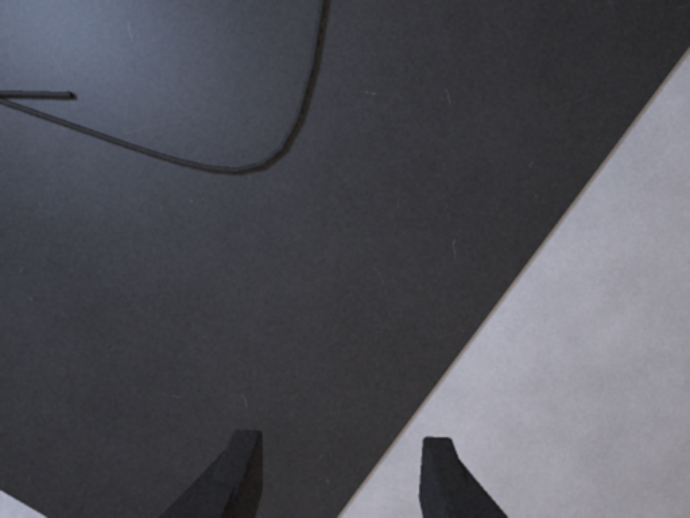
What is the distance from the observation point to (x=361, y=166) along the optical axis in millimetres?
263

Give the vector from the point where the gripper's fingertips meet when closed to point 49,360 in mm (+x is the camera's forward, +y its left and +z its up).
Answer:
(187, 193, -18)

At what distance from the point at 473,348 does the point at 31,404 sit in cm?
29.4

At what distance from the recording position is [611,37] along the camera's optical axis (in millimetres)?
246

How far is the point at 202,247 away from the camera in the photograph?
27.5 centimetres

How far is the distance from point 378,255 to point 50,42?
228 millimetres

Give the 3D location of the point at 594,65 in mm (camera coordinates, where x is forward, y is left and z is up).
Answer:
(249, -140, 108)

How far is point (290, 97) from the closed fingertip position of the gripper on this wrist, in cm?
21.1

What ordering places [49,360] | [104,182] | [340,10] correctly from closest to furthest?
1. [340,10]
2. [104,182]
3. [49,360]

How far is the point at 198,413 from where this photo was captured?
29.4 cm

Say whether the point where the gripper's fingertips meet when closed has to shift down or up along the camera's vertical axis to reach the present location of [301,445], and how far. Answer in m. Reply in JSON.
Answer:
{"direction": "down", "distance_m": 0.076}

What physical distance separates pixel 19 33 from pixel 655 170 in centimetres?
37.8

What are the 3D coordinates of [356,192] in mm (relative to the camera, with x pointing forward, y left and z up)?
(266, -7, 40)

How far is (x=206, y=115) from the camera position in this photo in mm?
261

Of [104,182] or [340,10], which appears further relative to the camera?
[104,182]

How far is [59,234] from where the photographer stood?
0.908ft

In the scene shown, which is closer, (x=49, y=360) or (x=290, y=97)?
(x=290, y=97)

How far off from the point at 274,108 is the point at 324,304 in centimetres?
12.1

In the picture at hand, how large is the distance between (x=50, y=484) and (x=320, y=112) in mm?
310

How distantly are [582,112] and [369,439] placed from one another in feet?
0.779

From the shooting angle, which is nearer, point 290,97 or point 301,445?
point 290,97

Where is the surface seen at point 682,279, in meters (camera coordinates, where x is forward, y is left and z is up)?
(0.270, -0.205, -0.013)

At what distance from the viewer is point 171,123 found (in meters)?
0.263

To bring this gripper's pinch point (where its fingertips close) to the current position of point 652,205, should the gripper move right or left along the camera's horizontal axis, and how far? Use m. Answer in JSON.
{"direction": "right", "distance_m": 0.183}

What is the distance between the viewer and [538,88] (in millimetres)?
252

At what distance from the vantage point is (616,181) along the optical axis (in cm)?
26.1

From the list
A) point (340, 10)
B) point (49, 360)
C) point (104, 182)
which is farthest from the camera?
point (49, 360)
